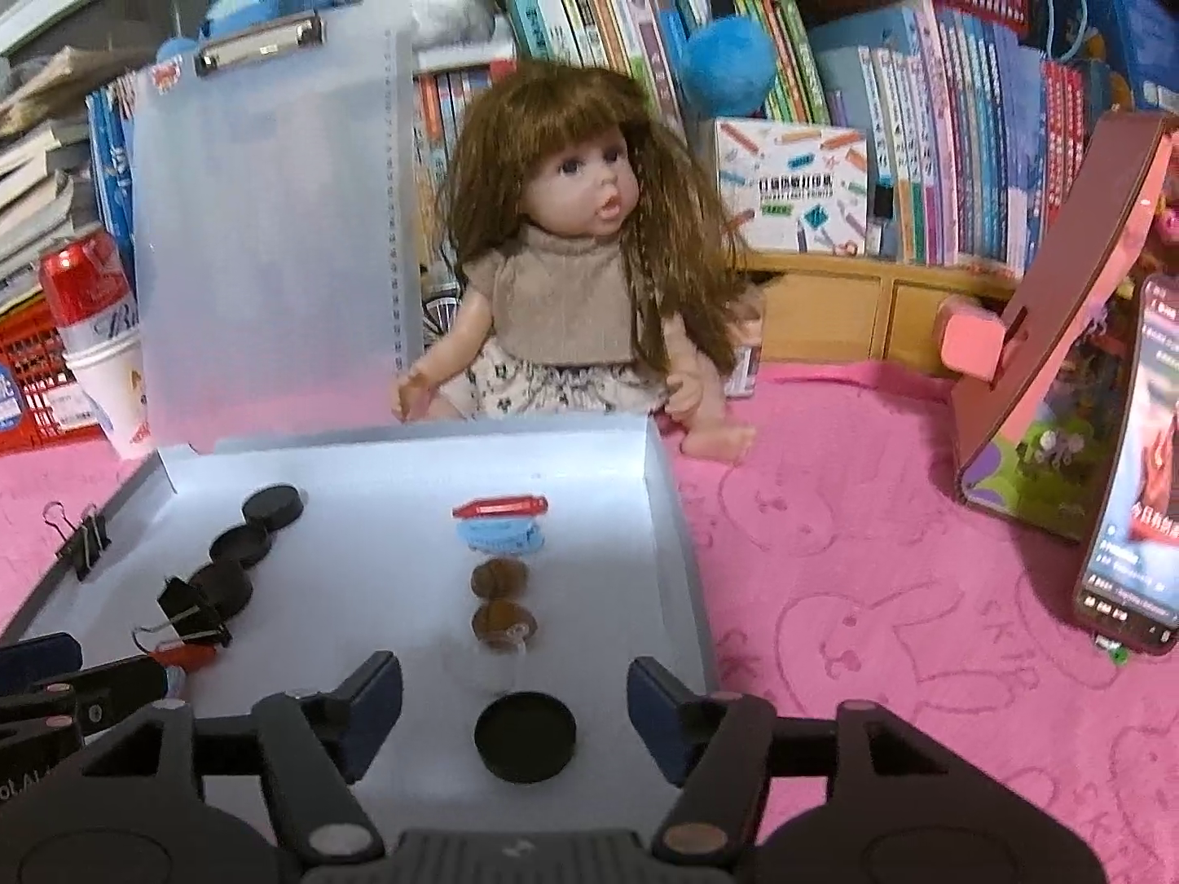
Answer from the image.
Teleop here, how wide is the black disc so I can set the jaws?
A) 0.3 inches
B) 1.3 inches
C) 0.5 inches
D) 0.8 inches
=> B
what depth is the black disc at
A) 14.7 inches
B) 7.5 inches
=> B
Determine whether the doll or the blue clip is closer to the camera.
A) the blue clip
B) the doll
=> A
